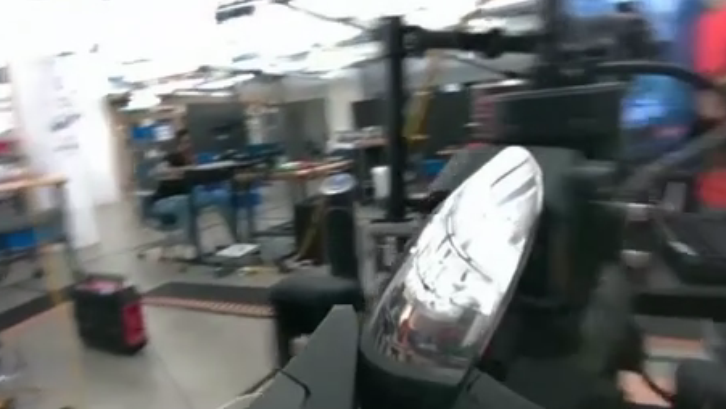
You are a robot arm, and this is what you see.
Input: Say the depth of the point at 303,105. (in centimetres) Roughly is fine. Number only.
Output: 533
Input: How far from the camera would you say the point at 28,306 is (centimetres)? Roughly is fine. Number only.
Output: 349
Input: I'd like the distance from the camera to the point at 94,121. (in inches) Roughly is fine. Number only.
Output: 197
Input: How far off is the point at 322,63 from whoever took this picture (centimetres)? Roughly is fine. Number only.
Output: 533
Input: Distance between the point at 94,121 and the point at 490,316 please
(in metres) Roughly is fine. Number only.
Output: 5.69
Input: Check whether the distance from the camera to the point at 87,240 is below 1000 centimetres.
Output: yes
